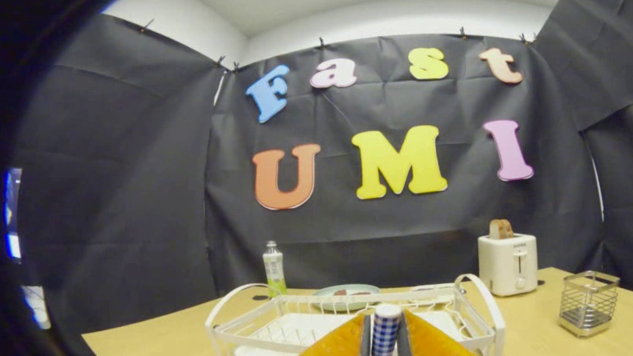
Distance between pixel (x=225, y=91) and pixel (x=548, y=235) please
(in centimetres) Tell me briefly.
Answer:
Straight-line distance, pixel (x=225, y=91) to pixel (x=548, y=235): 179.0 centimetres.
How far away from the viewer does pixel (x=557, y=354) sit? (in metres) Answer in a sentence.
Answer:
In this image, the depth of pixel (x=557, y=354) is roughly 0.124 metres.
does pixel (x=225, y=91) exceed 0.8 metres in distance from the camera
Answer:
yep
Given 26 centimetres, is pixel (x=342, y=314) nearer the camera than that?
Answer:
nope
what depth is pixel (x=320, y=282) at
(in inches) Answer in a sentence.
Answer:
The estimated depth of pixel (x=320, y=282) from the camera is 34.8 inches.
